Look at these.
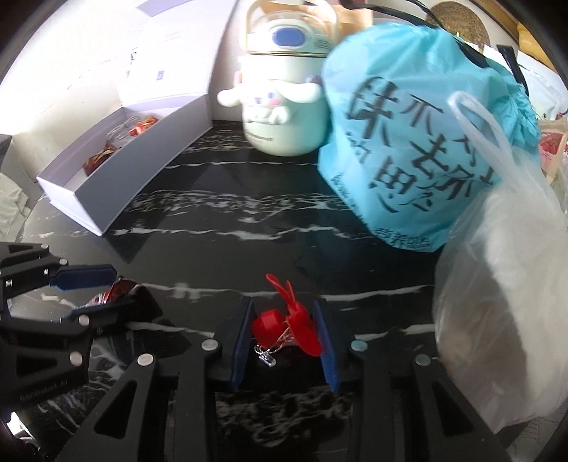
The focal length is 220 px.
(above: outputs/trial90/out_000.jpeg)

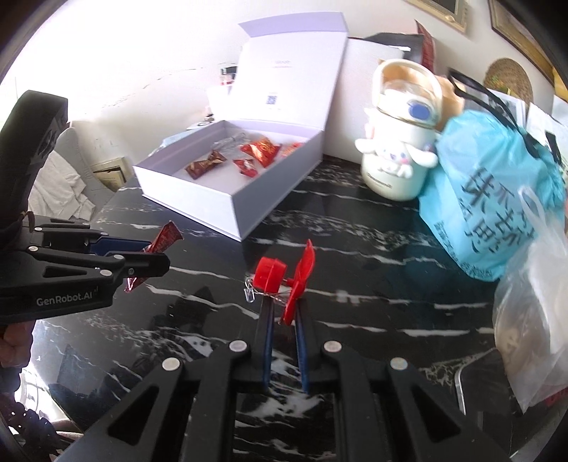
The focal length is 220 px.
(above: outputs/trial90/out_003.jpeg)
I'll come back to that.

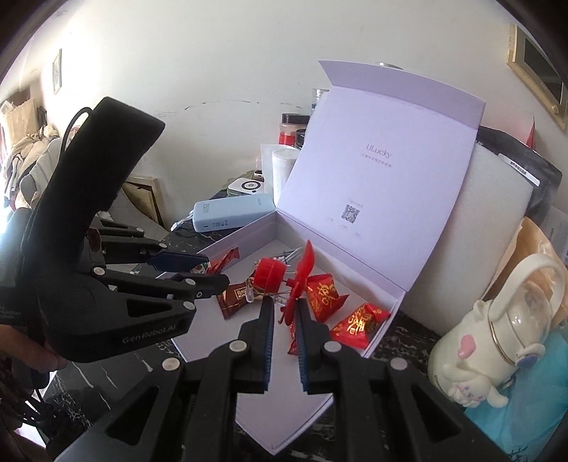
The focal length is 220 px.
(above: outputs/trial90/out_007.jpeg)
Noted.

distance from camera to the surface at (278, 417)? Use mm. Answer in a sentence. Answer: The surface at (278, 417) appears at a camera distance of 173 mm.
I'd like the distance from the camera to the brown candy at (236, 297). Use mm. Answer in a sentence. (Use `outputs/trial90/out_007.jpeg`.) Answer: In camera coordinates, the brown candy at (236, 297) has a depth of 266 mm.
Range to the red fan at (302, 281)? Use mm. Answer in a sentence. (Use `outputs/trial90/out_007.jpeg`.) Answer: The depth of the red fan at (302, 281) is 110 mm.
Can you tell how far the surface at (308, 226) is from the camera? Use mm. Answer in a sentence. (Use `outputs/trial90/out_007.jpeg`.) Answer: The surface at (308, 226) has a depth from the camera of 303 mm.
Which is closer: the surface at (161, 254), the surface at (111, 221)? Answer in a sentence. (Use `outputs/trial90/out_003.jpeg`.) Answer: The nearer to the camera, of the surface at (161, 254) and the surface at (111, 221), is the surface at (161, 254).
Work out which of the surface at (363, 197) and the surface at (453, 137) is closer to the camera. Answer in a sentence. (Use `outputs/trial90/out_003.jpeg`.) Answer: Of the surface at (363, 197) and the surface at (453, 137), the one in front from the camera's view is the surface at (453, 137).
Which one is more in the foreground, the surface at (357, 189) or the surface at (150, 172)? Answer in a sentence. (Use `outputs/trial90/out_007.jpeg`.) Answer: Comparing how far the surface at (357, 189) and the surface at (150, 172) are from the camera, the nearer is the surface at (357, 189).
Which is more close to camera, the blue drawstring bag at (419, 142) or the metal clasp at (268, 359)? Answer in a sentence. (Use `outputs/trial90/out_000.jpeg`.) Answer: Of the blue drawstring bag at (419, 142) and the metal clasp at (268, 359), the lower depth value goes to the blue drawstring bag.
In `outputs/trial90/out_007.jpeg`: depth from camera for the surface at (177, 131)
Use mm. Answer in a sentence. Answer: The distance between the lens and the surface at (177, 131) is 578 mm.
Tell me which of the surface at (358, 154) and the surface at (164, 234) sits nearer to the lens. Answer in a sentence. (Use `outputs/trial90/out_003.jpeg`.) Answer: Of the two, the surface at (358, 154) and the surface at (164, 234), the one nearest the camera is the surface at (164, 234).
